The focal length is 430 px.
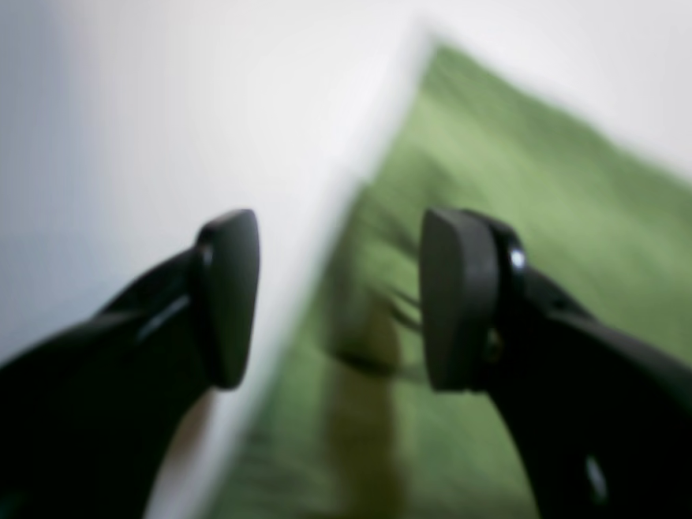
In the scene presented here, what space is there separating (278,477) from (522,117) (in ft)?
0.535

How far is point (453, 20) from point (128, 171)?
142 mm

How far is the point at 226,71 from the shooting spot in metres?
0.167

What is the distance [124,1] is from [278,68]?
0.068 metres

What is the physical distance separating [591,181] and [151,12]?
0.187m

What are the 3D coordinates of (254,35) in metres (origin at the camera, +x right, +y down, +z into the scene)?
(-0.036, -0.089, 0.171)

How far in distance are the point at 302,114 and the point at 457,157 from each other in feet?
0.205

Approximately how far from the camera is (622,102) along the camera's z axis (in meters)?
0.172

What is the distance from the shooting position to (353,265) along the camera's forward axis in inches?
6.20

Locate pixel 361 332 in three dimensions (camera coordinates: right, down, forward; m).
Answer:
(0.006, 0.026, 0.152)

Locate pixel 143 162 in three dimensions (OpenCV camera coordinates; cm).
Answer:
(-7.5, -3.6, 15.9)

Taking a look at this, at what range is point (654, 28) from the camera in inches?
7.09

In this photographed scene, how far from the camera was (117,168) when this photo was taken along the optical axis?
0.158 m

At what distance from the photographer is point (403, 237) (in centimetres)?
16.1

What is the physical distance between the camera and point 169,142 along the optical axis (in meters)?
0.161

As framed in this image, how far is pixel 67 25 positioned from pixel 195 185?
85 millimetres

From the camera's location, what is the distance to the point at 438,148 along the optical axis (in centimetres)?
16.9

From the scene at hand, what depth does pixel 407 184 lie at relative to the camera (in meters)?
0.166
